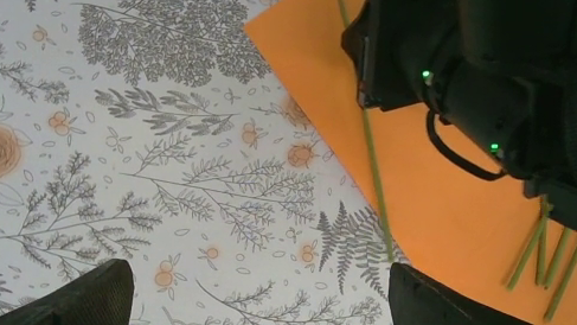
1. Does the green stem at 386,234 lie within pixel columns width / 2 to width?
Yes
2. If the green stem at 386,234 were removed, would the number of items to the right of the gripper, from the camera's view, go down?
Yes
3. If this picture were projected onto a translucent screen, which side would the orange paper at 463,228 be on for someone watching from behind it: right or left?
Left
